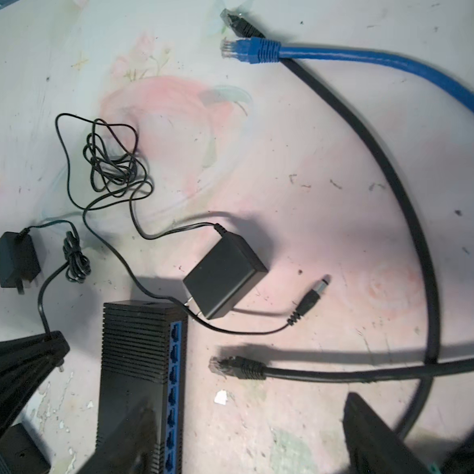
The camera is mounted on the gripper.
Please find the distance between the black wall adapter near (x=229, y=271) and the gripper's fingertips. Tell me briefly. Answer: The separation between the fingertips and the black wall adapter near (x=229, y=271) measures 9.7 centimeters.
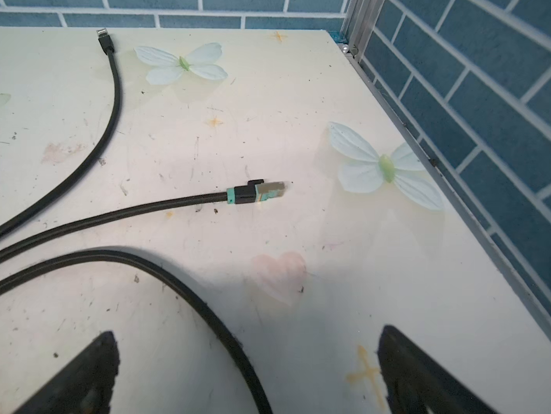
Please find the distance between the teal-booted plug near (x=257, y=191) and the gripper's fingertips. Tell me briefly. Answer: The separation between the fingertips and the teal-booted plug near (x=257, y=191) measures 11.2 centimeters.
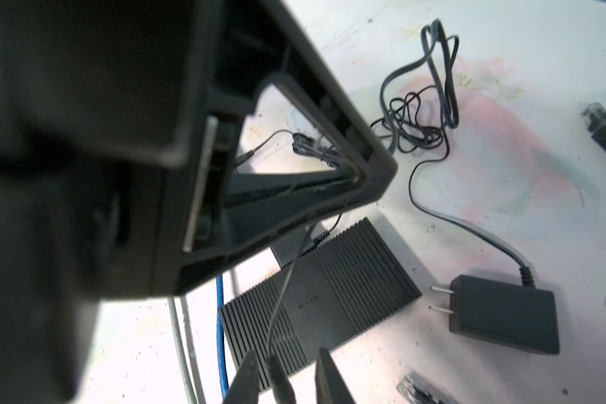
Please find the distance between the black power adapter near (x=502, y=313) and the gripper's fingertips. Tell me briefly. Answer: The separation between the fingertips and the black power adapter near (x=502, y=313) measures 15.1 centimeters.
